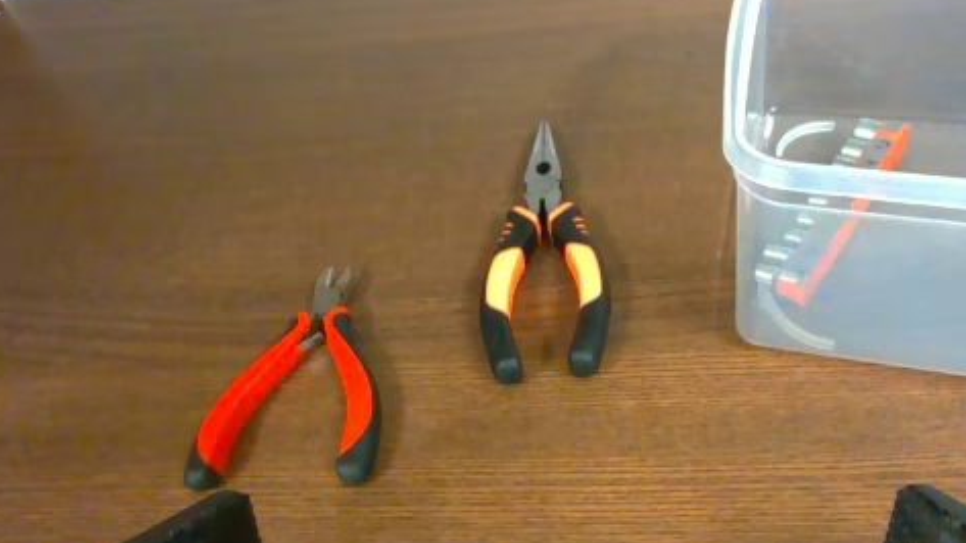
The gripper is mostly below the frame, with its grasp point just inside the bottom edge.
Q: How much lateral travel brings the tool tip in line with the orange-and-black-handled pliers near <319, 327>?
A: 4.4 inches to the left
Q: Sideways, where's the container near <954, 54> compared to the fingertips?
A: 7.2 inches to the right
Q: Is the orange-and-black-handled pliers near <319, 327> still farther away than 3.1 inches along the line the tool tip is pointing?
A: yes
Q: What advance is still needed to bring the fingertips level with the container?
A: 10.4 inches
Q: Vertical misalignment, gripper frame, to the container: how much and which way?
A: 1.4 inches up
